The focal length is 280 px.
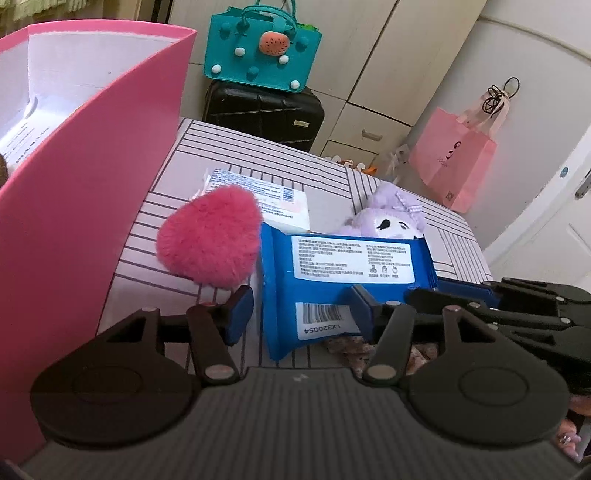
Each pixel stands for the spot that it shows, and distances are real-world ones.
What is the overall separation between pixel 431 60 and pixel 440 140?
13.54 inches

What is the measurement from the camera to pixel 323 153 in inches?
44.10

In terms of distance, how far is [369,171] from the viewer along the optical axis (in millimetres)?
1042

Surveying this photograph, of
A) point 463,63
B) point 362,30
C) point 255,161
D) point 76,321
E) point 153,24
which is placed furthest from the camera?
point 463,63

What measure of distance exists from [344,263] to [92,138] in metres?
0.14

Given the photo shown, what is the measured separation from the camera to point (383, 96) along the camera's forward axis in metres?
0.94

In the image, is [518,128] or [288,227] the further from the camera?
[518,128]

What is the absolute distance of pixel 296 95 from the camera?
2.422ft

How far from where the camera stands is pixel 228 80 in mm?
657

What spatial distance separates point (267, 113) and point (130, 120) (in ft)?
2.17

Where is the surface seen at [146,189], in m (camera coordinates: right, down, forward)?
(-0.109, -0.028, 0.176)

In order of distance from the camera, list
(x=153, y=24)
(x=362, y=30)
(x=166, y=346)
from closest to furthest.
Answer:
(x=166, y=346)
(x=153, y=24)
(x=362, y=30)

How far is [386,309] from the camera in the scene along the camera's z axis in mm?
102

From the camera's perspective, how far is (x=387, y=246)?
178 mm

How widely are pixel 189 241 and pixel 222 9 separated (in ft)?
2.74

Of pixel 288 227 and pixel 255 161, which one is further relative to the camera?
pixel 255 161

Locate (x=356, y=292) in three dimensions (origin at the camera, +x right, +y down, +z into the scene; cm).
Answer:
(2.9, 3.2, 13.1)

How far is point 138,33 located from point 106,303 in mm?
200

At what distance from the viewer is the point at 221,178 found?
19.0 cm

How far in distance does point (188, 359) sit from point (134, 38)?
23.4 centimetres

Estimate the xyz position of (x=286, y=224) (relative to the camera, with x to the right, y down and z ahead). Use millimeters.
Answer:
(-8, -3, 189)

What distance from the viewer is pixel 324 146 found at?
43.22 inches

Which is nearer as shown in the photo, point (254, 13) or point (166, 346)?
point (166, 346)
